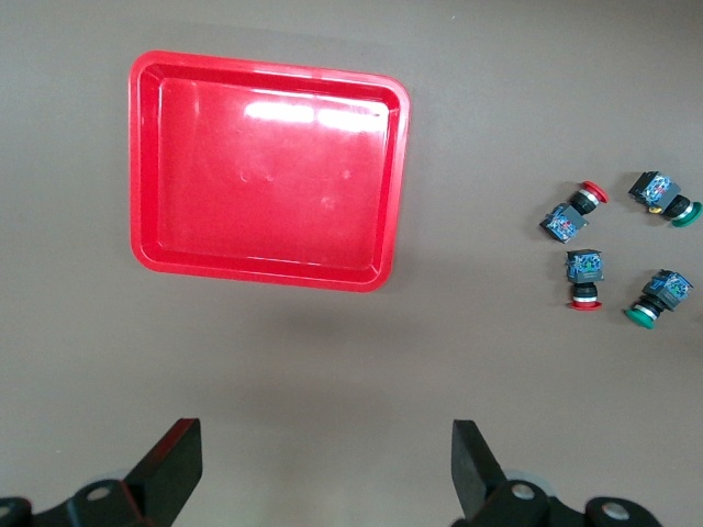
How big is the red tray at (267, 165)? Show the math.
Real span: about 33.0 cm
Edges: (130, 158), (400, 186)
Span in the image = sqrt((400 - 130)^2 + (186 - 158)^2) = 271 px
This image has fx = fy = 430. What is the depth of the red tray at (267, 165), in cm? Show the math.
Depth = focal length * real span / span in the image = 430 * 33.0 / 271 = 52.4 cm
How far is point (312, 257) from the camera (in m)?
0.57
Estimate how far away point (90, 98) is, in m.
0.52
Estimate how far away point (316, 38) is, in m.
0.51
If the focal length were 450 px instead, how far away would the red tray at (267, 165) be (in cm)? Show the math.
Depth = focal length * real span / span in the image = 450 * 33.0 / 271 = 54.8 cm
